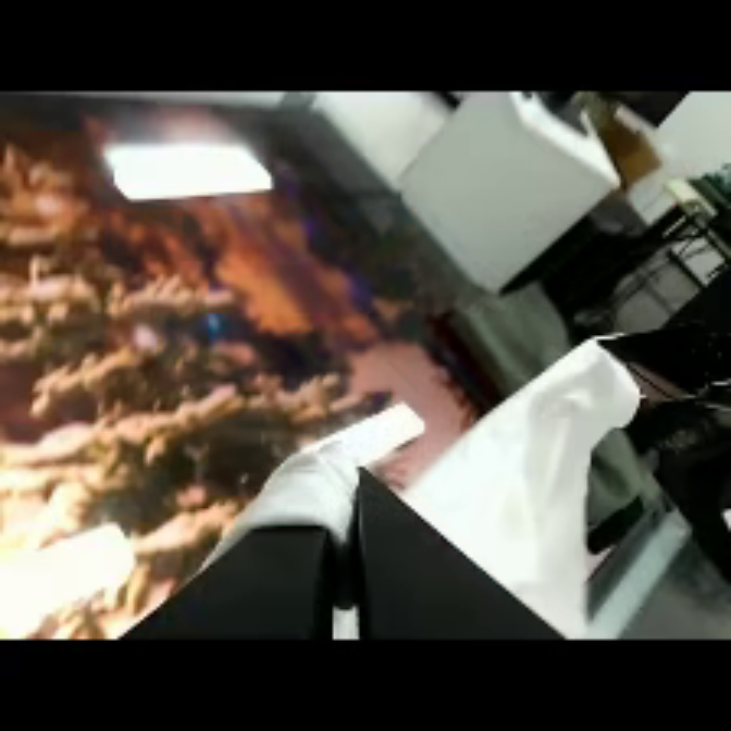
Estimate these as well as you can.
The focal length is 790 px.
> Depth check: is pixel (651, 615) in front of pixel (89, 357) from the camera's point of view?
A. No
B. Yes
A. No
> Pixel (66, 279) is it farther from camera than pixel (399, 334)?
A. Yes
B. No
B. No
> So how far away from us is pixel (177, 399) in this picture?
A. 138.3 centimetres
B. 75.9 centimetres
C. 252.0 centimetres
B. 75.9 centimetres
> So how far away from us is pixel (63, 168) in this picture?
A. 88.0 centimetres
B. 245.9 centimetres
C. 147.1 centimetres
A. 88.0 centimetres
